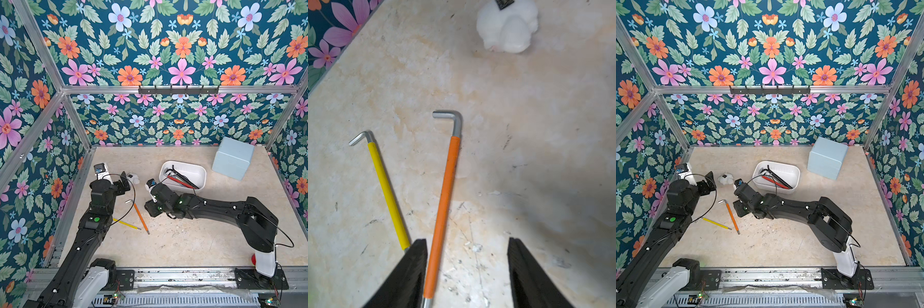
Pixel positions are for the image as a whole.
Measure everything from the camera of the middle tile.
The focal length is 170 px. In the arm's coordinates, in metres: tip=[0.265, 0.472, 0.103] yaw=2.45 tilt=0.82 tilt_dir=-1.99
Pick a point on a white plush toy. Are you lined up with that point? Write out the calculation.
White plush toy: at (506, 27)
Where the gripper would land if lowered straight down: (482, 233)
Offset right in the picture ≈ 0.039 m
Offset up in the picture ≈ 0.197 m
Picture right, in the arm's axes = (cos(yaw), sin(yaw)) = (cos(2.45), sin(2.45)) = (-0.770, 0.638)
Picture up, in the arm's axes = (-sin(yaw), cos(yaw)) = (-0.638, -0.770)
Move = offset right · picture right + offset up · picture up = 0.039 · (-0.770, 0.638) + 0.197 · (-0.638, -0.770) = (-0.156, -0.127) m
New position = tip + move = (0.265, 0.472) + (-0.156, -0.127) = (0.109, 0.345) m
Distance to move = √((-0.156)² + (-0.127)²) = 0.201 m
Lined up (within 0.02 m)? 0.201 ≥ 0.02, so no
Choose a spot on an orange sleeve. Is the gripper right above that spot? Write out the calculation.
Orange sleeve: at (444, 202)
Where the gripper would land if lowered straight down: (482, 233)
Offset right in the picture ≈ -0.039 m
Offset up in the picture ≈ 0.028 m
Picture right, in the arm's axes = (cos(yaw), sin(yaw)) = (cos(2.45), sin(2.45)) = (-0.770, 0.638)
Picture up, in the arm's axes = (-sin(yaw), cos(yaw)) = (-0.638, -0.770)
Move = offset right · picture right + offset up · picture up = -0.039 · (-0.770, 0.638) + 0.028 · (-0.638, -0.770) = (0.012, -0.046) m
New position = tip + move = (0.265, 0.472) + (0.012, -0.046) = (0.277, 0.426) m
Distance to move = √(0.012² + (-0.046)²) = 0.048 m
Lined up (within 0.02 m)? 0.048 ≥ 0.02, so no
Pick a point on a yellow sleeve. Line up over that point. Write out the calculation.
Yellow sleeve: at (387, 192)
Where the gripper would land if lowered straight down: (482, 233)
Offset right in the picture ≈ -0.111 m
Offset up in the picture ≈ 0.039 m
Picture right, in the arm's axes = (cos(yaw), sin(yaw)) = (cos(2.45), sin(2.45)) = (-0.770, 0.638)
Picture up, in the arm's axes = (-sin(yaw), cos(yaw)) = (-0.638, -0.770)
Move = offset right · picture right + offset up · picture up = -0.111 · (-0.770, 0.638) + 0.039 · (-0.638, -0.770) = (0.061, -0.101) m
New position = tip + move = (0.265, 0.472) + (0.061, -0.101) = (0.326, 0.371) m
Distance to move = √(0.061² + (-0.101)²) = 0.118 m
Lined up before moving (within 0.02 m)? 0.118 ≥ 0.02, so no
